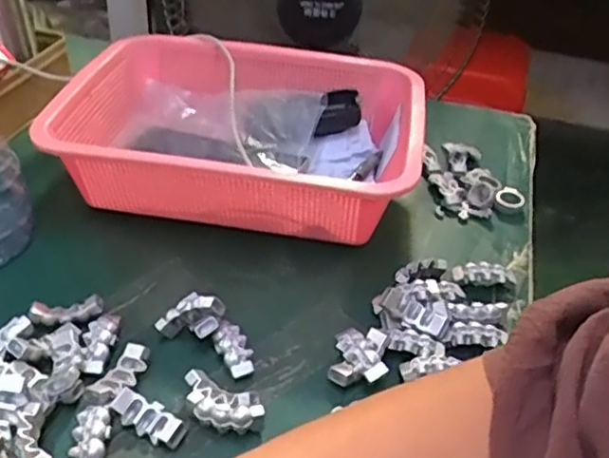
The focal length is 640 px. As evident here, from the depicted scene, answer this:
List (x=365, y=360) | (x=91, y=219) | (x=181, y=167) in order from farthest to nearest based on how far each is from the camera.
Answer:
(x=91, y=219)
(x=181, y=167)
(x=365, y=360)

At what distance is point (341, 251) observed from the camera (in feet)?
1.701

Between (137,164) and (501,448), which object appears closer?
(501,448)

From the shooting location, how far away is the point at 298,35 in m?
0.741

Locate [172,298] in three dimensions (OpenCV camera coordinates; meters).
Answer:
(-0.095, 0.050, 0.459)

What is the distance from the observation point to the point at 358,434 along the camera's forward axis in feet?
0.962

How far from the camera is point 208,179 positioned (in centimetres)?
47.1

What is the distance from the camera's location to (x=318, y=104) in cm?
56.1

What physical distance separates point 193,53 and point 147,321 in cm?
29.1

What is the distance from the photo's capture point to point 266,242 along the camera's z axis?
0.521 metres

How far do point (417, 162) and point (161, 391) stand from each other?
9.27 inches

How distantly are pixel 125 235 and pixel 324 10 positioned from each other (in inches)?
14.09

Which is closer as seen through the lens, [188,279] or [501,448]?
[501,448]

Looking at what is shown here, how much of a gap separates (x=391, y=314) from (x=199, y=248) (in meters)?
0.163

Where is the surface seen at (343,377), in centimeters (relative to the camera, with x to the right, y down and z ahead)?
(2.5, 9.5, 40.9)

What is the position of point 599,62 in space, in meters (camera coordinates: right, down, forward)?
(0.833, -0.471, 1.803)

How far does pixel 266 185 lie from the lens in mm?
462

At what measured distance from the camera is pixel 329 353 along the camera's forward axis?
42.9cm

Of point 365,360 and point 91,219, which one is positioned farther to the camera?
point 91,219

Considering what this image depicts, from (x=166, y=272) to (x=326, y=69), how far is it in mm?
266

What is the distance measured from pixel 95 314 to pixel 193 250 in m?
0.096

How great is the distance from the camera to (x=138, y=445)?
372 millimetres

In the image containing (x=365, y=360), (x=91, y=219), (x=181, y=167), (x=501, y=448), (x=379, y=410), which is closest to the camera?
(x=501, y=448)
